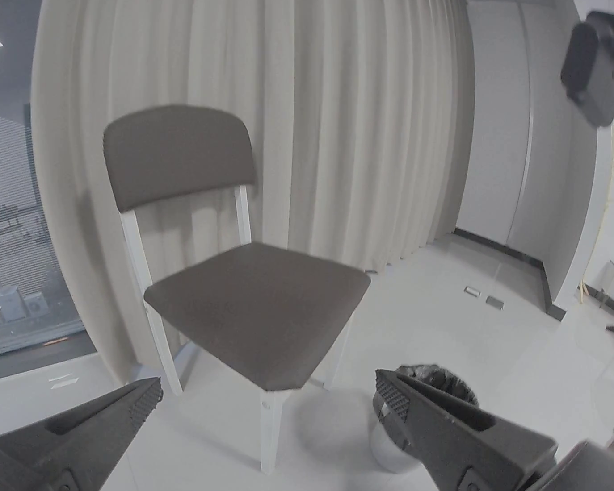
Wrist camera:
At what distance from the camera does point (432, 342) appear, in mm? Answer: 961 mm.
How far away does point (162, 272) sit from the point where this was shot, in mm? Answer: 626 mm.
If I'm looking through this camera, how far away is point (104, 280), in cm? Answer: 48.5 cm.
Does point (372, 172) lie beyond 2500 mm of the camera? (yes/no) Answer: No.
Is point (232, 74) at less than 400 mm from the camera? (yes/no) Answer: No.
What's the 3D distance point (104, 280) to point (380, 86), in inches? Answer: 53.2 in.
